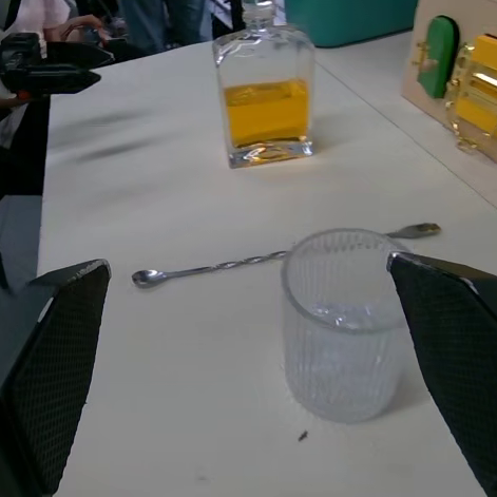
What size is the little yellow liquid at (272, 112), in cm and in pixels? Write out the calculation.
Actual size ≈ 7.8 cm
Endpoints: (228, 118), (307, 108)
Size in the image = √((307 - 228)² + (118 - 108)²) = 80 px
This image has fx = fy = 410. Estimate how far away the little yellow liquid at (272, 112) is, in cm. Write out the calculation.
Distance from the camera = focal length · actual size / size in the image = 410 · 7.8 / 80 = 40.0 cm
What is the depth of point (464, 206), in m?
0.35
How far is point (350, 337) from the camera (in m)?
0.18
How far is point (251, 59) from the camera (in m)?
0.37
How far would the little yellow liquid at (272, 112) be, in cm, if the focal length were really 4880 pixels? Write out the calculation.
Distance from the camera = focal length · actual size / size in the image = 4880 · 7.8 / 80 = 475.8 cm
